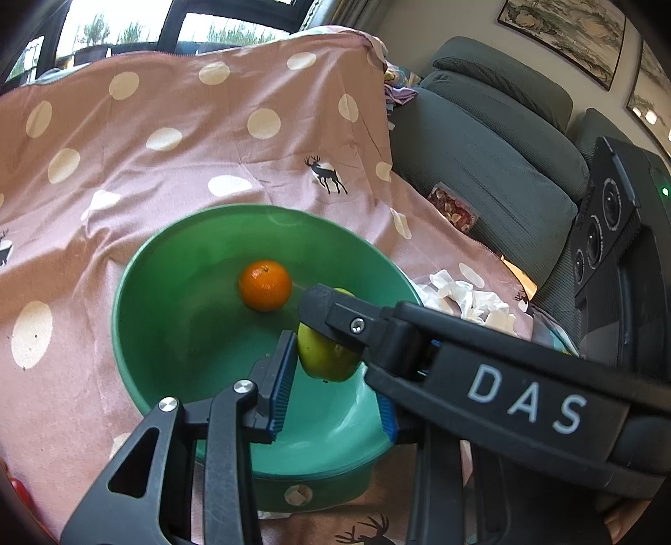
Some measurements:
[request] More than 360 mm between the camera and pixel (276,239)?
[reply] No.
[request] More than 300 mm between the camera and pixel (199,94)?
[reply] Yes.
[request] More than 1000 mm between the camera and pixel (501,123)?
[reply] No.
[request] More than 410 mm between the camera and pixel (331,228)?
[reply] No.
